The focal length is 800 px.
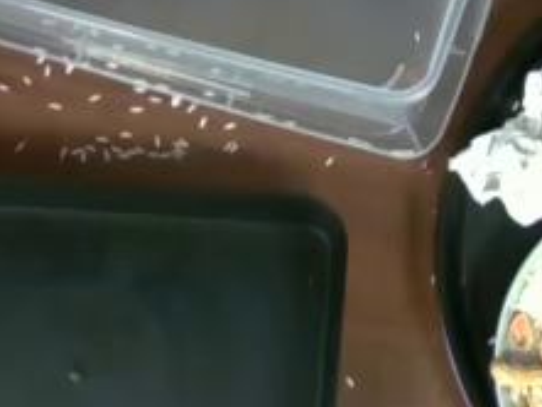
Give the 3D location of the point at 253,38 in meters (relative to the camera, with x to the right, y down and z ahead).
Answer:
(-0.007, -0.092, 0.457)

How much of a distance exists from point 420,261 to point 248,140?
0.376ft

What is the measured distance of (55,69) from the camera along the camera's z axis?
1.543ft

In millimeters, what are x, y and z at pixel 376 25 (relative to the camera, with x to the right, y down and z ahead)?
(60, -101, 448)

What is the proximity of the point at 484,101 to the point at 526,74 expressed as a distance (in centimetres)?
2.9

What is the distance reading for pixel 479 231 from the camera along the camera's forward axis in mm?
420

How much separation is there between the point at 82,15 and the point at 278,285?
16.6 centimetres

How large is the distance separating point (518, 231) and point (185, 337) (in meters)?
0.18

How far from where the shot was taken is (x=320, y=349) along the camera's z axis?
0.43 m

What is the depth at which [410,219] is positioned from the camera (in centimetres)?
43.3

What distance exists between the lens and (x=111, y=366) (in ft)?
1.45

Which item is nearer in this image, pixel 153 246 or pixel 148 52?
pixel 148 52

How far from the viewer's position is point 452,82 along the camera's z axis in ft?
1.43

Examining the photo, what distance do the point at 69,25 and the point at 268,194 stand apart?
12.6cm

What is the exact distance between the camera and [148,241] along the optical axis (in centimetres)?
44.9

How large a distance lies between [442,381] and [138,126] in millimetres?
214

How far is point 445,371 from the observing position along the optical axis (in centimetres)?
42.0

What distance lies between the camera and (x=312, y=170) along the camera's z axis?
0.44 meters

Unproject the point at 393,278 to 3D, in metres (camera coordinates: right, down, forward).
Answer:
(0.067, 0.041, 0.430)
